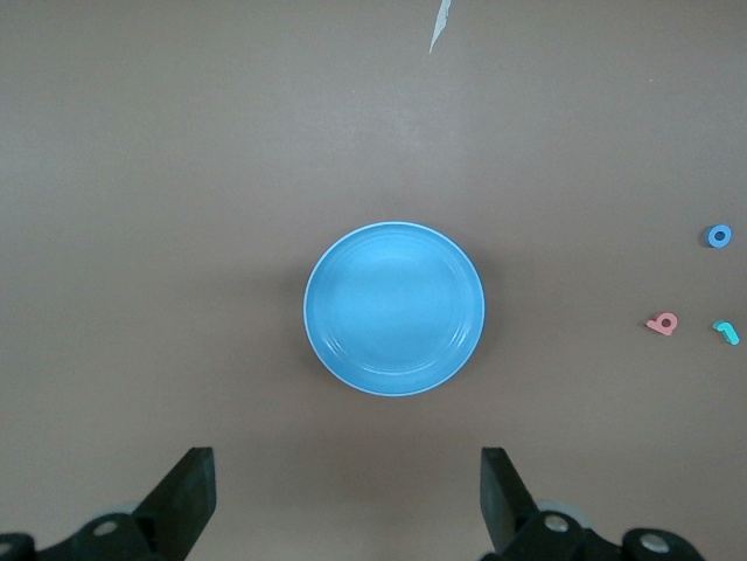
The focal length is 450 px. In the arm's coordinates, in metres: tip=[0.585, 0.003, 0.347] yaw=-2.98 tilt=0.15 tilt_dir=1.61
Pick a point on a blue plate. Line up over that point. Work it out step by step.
Blue plate: pixel (395, 298)
Spot straight below the gripper: (373, 267)
Gap right in the image ≈ 0.024 m
Gap up in the image ≈ -0.036 m
Image right, in the arm's axes = (cos(yaw), sin(yaw)) = (cos(-2.98), sin(-2.98)) = (-0.987, -0.161)
Image up, in the arm's axes = (-sin(yaw), cos(yaw)) = (0.161, -0.987)
Move = gap right · image right + gap up · image up = 0.024 · (-0.987, -0.161) + (-0.036) · (0.161, -0.987) = (-0.029, 0.032) m
New position = tip + move = (0.585, 0.003) + (-0.029, 0.032) = (0.556, 0.035) m
Distance to move = √((-0.029)² + 0.032²) = 0.043 m
Lined up before moving (within 0.02 m)? 0.043 ≥ 0.02, so no
